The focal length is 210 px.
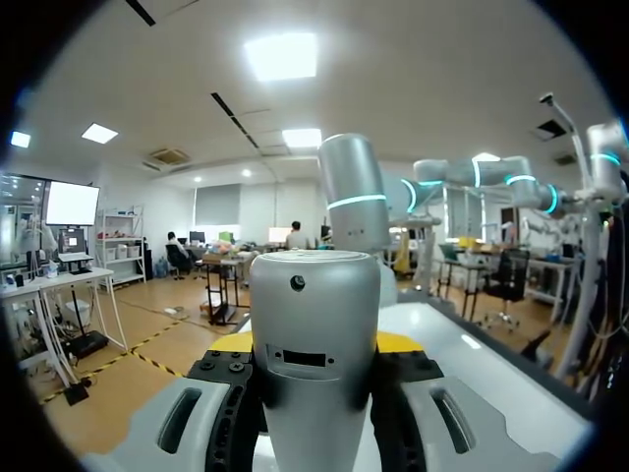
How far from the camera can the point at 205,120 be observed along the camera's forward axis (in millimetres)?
2218

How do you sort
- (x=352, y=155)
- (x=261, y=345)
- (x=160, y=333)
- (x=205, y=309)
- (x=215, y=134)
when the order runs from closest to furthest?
(x=261, y=345), (x=352, y=155), (x=160, y=333), (x=205, y=309), (x=215, y=134)

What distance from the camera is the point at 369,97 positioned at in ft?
6.575

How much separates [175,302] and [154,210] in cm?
282.6

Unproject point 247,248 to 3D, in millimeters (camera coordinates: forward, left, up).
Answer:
(4472, 1616, -109)

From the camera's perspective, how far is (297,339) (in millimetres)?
65

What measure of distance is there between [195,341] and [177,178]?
4.233 m

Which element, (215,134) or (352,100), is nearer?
(352,100)

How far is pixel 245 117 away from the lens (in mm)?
2360

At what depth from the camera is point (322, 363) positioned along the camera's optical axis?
0.065 m

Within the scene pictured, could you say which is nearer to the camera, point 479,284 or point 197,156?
point 479,284

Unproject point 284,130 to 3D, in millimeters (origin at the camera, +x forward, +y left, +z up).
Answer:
(2865, 542, 1756)

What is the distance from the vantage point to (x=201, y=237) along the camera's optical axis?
4.752 metres

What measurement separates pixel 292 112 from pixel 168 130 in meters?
1.909

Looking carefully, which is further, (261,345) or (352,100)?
(352,100)

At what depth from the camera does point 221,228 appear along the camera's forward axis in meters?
4.808

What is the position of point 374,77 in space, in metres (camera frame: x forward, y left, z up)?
(1.595, -0.575, 1.725)

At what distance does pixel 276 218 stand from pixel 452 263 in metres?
3.818

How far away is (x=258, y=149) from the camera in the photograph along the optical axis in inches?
140.06

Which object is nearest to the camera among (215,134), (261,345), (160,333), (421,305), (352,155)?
(261,345)

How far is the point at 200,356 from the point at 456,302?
3249mm

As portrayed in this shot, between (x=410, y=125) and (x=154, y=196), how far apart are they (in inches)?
219.84

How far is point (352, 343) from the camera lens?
0.220ft
